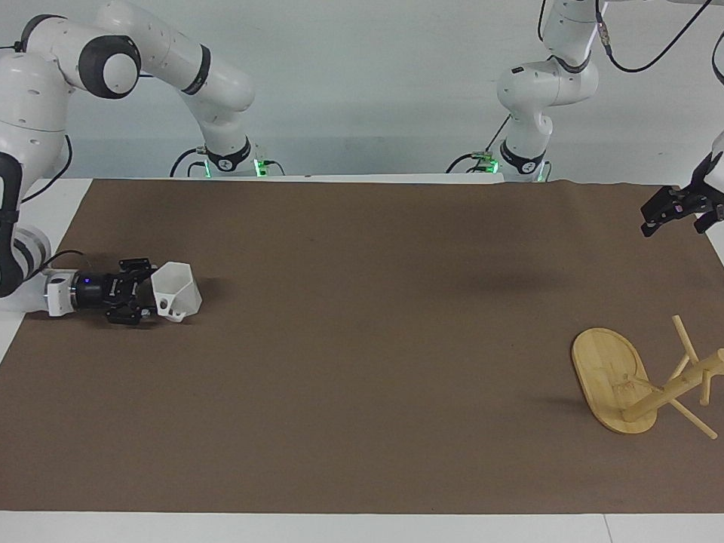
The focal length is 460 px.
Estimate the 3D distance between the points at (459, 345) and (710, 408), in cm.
49.0
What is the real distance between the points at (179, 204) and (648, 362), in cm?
114.0
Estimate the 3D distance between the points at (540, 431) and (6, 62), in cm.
110.4
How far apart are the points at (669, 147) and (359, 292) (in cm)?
170.5
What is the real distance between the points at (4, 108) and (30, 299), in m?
0.36
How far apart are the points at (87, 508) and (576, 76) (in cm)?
131.8
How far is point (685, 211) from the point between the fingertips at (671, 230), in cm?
8.3
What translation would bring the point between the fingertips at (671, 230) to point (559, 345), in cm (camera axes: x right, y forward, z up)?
-9.5, 21.5, -22.2
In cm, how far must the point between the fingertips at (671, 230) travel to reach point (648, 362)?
32.9
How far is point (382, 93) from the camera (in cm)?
173.3
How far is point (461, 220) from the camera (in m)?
1.17
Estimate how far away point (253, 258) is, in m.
1.09
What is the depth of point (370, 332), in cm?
98.3
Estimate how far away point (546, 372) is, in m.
0.93
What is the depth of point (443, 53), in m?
1.61
